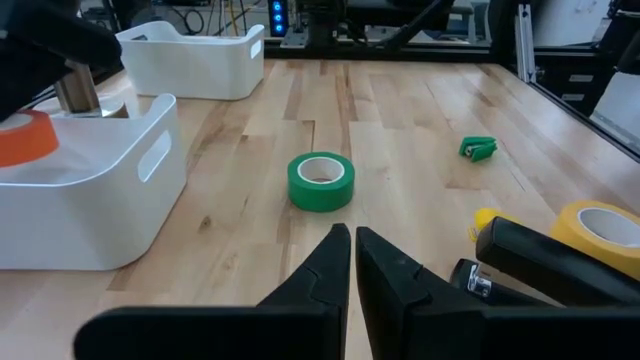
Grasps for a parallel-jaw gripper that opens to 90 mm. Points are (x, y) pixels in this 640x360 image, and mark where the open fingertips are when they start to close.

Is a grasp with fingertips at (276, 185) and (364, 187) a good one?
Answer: Yes

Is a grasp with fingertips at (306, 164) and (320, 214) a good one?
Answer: Yes

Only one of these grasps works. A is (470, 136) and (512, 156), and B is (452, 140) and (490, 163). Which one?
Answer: B

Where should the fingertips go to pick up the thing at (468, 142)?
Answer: [[444, 138], [508, 165]]

